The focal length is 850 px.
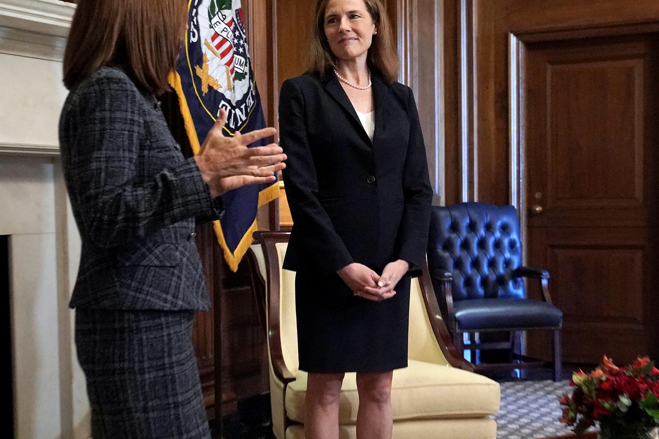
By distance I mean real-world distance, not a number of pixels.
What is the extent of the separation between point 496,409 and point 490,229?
2918mm

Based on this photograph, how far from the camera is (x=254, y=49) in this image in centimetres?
399

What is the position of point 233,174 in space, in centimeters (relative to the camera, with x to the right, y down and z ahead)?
(-17, -8, 150)

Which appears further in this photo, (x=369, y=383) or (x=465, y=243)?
(x=465, y=243)

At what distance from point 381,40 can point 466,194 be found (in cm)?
363

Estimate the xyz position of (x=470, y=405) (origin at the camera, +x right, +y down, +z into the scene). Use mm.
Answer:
(438, 577, 2614)

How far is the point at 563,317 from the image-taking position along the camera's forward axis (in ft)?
19.3

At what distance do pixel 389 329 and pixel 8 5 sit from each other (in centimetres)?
146

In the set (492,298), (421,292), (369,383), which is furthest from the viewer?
(492,298)

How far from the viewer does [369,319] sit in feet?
7.46

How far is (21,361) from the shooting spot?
2.85m

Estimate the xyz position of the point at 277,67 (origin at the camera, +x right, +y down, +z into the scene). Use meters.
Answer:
(-0.28, -0.82, 4.63)

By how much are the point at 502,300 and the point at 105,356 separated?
395 cm

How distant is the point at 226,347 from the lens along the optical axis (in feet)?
12.6

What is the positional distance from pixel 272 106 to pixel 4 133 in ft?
5.46

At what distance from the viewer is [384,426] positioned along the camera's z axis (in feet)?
7.69

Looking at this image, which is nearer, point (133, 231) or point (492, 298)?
point (133, 231)

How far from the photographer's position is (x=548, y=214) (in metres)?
5.86

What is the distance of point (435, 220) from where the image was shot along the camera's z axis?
5.39 metres

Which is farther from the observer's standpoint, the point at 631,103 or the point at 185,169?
the point at 631,103

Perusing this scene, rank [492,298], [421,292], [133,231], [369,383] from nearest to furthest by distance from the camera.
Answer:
[133,231], [369,383], [421,292], [492,298]

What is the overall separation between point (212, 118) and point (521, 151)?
3.14 meters

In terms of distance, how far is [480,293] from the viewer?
5423mm
